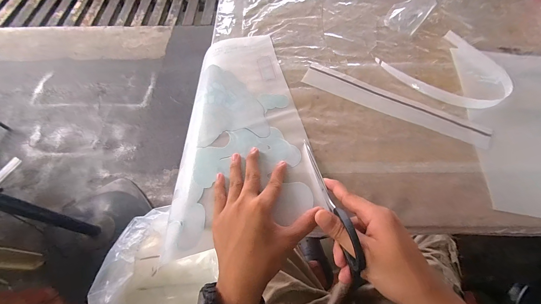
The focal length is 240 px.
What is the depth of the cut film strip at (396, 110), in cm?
38.6
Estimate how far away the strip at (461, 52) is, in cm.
40.8
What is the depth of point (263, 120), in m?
0.371
